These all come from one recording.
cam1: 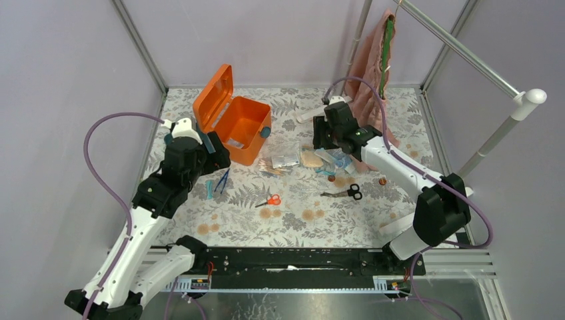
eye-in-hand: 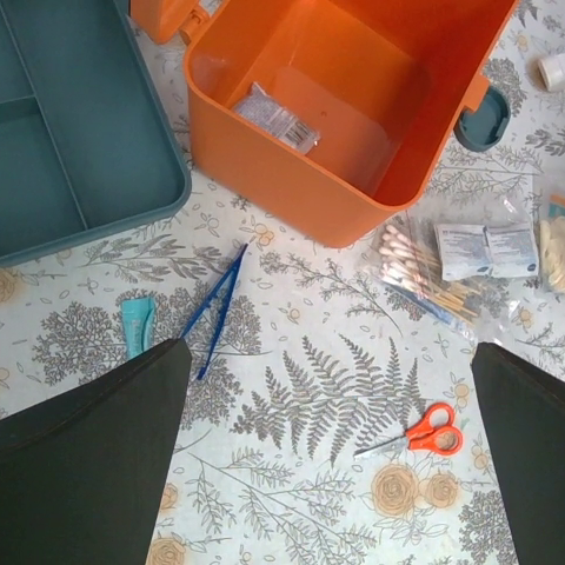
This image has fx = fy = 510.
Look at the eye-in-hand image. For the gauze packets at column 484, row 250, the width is 4.5 centimetres.
